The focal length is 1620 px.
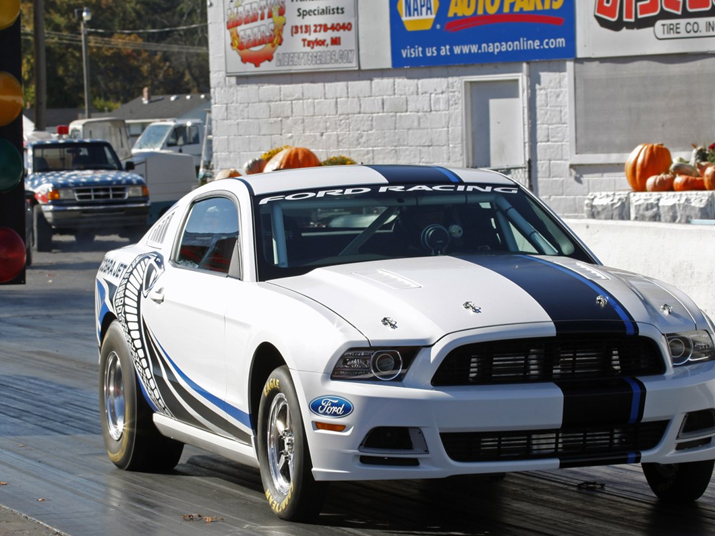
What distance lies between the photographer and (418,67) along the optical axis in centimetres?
2650

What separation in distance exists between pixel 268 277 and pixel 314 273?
10.2 inches

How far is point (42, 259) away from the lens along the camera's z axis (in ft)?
92.4

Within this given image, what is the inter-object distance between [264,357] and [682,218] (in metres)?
9.47

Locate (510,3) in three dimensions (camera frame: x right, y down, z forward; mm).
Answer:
(2395, -4132, 25594)

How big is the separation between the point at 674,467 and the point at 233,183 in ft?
9.09

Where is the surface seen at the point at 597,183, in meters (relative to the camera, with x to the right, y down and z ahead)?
(3.69, -1.30, 25.19)

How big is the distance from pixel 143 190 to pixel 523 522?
23600mm

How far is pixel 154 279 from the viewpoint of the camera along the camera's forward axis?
908 cm

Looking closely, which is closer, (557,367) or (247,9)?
(557,367)

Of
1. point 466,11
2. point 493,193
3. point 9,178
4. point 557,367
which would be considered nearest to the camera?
point 9,178

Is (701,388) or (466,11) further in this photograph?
(466,11)

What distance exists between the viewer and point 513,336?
698cm

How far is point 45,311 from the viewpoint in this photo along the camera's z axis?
19.0 metres

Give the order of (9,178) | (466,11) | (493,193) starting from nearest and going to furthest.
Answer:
(9,178), (493,193), (466,11)

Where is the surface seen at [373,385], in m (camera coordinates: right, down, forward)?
(0.07, 0.51, 7.03)

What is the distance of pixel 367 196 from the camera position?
845 centimetres

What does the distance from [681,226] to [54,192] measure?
55.2 feet

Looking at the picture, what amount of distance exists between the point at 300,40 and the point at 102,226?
5344 millimetres

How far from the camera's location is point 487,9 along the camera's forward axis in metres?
25.8

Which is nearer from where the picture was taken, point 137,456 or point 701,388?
point 701,388

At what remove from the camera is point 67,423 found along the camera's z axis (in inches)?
425

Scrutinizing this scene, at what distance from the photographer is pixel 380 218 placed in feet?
27.5
